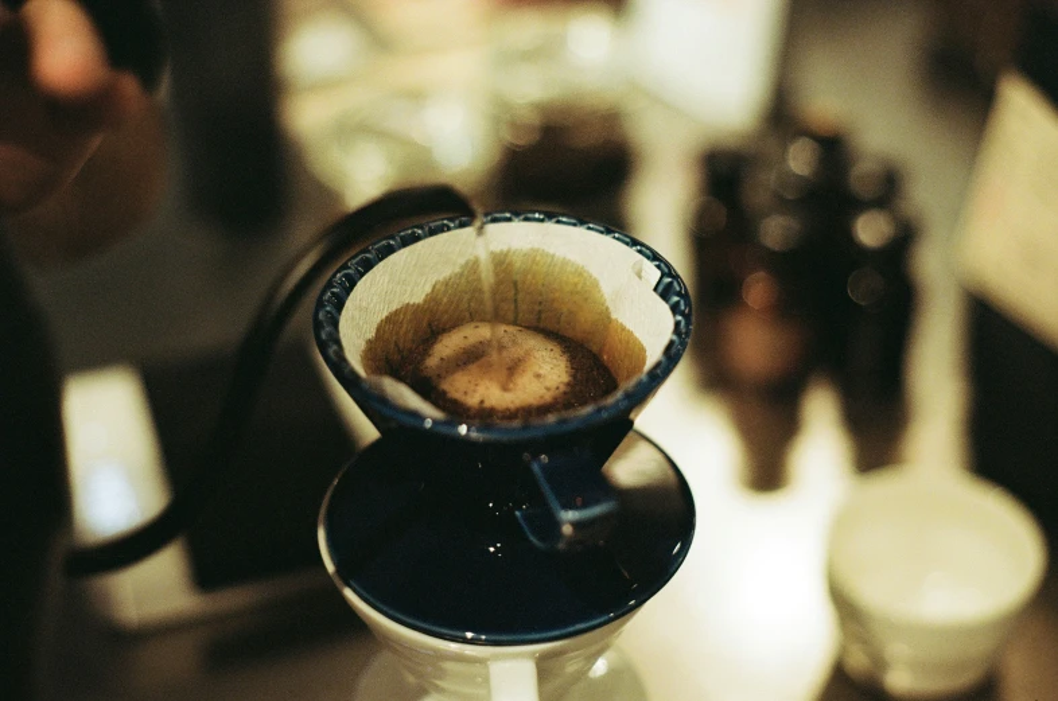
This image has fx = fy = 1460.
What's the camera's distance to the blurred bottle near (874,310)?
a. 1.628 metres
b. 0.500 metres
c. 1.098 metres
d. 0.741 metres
d
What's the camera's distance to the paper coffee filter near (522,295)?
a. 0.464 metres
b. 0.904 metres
a
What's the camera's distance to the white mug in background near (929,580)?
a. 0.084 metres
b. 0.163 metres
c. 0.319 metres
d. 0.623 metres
d
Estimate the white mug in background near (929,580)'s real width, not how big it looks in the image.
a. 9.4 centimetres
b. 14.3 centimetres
a
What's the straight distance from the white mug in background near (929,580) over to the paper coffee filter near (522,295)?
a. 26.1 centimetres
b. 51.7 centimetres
a
